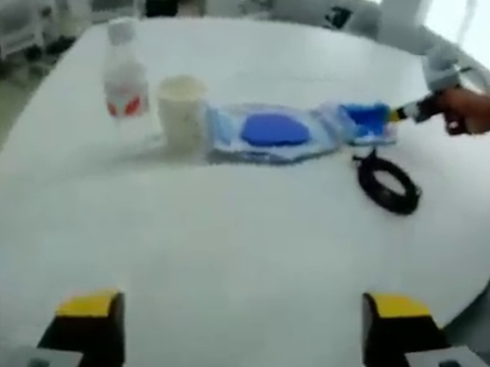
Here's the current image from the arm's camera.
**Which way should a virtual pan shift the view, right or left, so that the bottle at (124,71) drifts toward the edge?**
right

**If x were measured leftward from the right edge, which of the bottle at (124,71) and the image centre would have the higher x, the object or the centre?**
the object

